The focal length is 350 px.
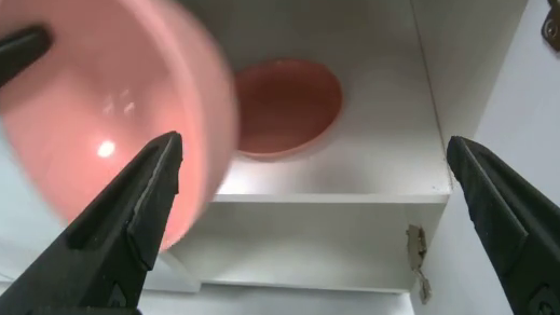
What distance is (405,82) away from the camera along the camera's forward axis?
0.425m

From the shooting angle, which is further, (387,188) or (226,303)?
(226,303)

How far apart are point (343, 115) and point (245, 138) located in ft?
0.388

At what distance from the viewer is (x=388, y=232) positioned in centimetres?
58.5

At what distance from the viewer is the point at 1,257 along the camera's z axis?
1.674 ft

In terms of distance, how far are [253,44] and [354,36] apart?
155 millimetres

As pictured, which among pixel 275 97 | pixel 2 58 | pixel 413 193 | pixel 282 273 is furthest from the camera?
pixel 282 273

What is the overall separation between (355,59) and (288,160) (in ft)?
0.617

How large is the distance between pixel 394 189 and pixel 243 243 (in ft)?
1.222

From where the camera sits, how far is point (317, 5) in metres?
0.575

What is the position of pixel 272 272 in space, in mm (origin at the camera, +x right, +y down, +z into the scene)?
(-12, 196, 593)

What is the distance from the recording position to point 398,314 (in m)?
0.623

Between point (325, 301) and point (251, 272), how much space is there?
16.8 centimetres

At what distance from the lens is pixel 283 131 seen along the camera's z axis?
1.307 ft

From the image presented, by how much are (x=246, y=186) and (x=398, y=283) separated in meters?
0.320

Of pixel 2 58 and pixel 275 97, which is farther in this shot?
pixel 275 97

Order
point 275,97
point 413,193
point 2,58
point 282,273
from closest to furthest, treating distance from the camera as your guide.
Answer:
point 2,58, point 413,193, point 275,97, point 282,273

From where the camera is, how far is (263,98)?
432 mm

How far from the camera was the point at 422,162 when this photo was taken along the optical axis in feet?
1.132

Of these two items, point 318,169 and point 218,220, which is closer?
point 318,169

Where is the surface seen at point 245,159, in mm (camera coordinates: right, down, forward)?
(-39, 2, 396)

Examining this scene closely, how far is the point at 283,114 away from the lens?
41.7 centimetres

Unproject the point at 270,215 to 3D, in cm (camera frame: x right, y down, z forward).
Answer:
(-1.7, 10.9, 65.7)
